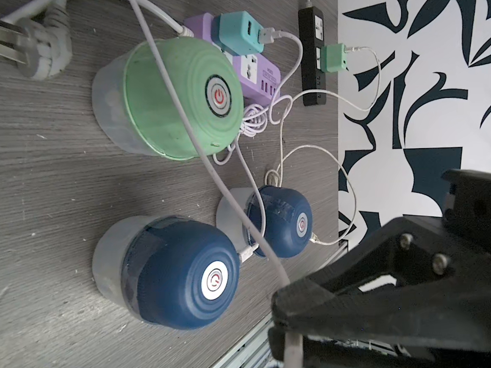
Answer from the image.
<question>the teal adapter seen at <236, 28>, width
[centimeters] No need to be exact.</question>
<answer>5 cm</answer>
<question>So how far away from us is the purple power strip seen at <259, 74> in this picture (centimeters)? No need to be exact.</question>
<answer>39 cm</answer>
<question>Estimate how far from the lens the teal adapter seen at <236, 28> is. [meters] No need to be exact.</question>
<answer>0.29 m</answer>
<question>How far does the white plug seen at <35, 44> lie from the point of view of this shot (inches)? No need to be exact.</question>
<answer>7 in</answer>
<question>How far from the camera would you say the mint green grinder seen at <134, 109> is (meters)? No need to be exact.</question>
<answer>0.21 m</answer>
